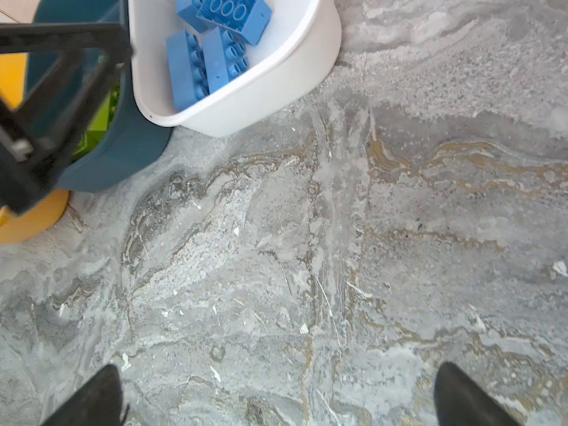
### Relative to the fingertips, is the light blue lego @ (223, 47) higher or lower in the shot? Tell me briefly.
The light blue lego @ (223, 47) is higher in the shot.

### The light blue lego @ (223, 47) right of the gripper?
no

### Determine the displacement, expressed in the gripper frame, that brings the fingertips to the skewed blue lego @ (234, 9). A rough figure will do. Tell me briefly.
2 inches to the left, 3 inches up and 10 inches forward in the gripper frame.

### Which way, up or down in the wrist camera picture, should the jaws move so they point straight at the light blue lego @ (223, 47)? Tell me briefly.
Move the hand up.

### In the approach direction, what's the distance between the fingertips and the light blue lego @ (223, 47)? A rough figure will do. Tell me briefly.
9 inches in the pointing direction.

